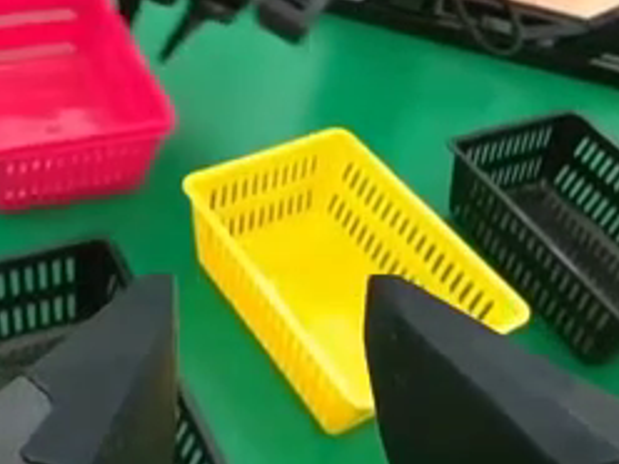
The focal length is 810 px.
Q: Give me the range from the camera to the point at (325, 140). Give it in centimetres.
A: Around 47.1cm.
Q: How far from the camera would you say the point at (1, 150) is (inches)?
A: It's roughly 15.4in from the lens.
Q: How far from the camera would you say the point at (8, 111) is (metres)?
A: Its depth is about 0.489m.
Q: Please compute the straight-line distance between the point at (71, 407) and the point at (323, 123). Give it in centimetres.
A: Close to 51.6cm.
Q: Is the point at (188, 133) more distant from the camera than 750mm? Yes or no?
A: No
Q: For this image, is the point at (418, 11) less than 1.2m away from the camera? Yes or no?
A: Yes
